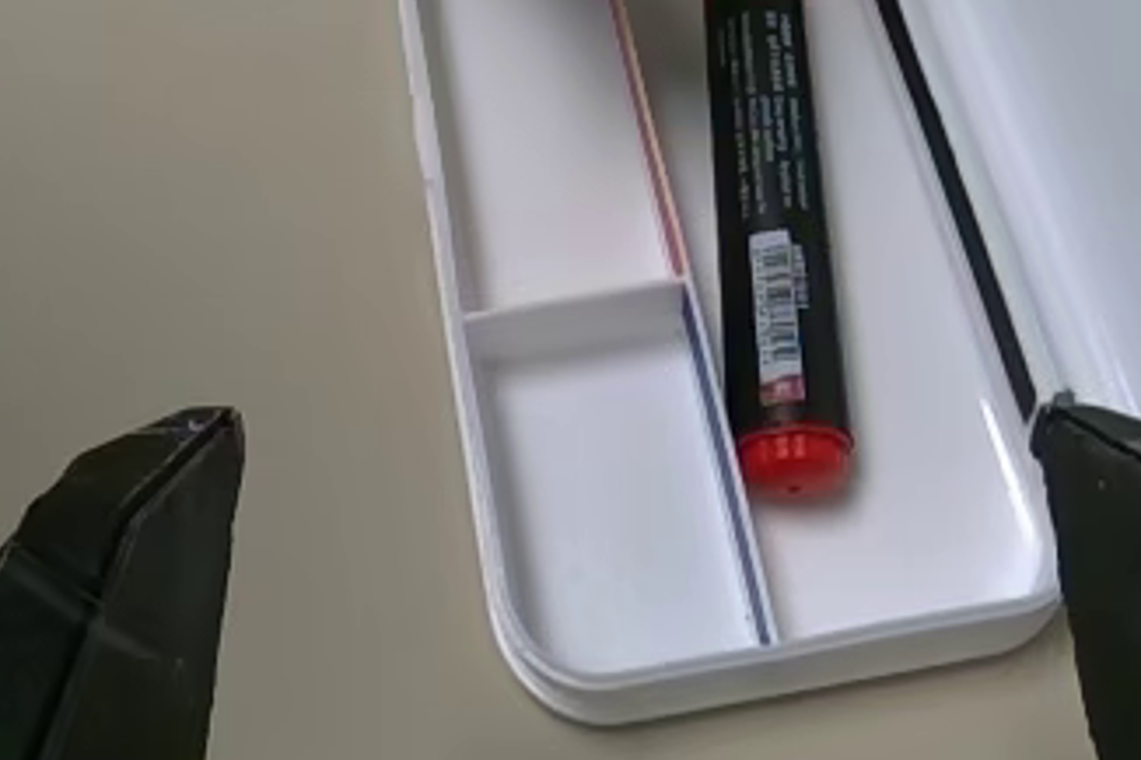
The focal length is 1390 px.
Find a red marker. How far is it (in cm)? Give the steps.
Location: (764, 208)
Endpoints: (715, 187), (819, 175)
Size in pixels = √((819 − 715)² + (187 − 175)²) = 105 px
Real size ≈ 1.7 cm
Distance from the camera = focal length × real size ÷ size in pixels = 1390 × 1.7 ÷ 105 = 22.5 cm
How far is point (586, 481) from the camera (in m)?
0.214
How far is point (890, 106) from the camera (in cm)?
23.9
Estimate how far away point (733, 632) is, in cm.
20.2
